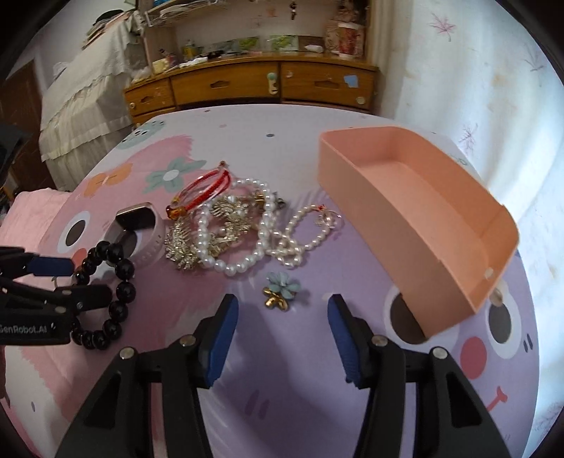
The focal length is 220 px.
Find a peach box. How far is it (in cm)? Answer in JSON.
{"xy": [439, 234], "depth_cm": 15.6}
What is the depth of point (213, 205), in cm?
16.0
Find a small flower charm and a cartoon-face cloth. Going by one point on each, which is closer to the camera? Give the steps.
Small flower charm: pixel (281, 290), depth ~ 13.1 cm
Cartoon-face cloth: pixel (116, 175), depth ~ 23.5 cm
Comparison: 13.1 < 23.5
Closer to the camera: small flower charm
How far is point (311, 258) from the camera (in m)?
0.149
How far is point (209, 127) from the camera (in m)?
0.293
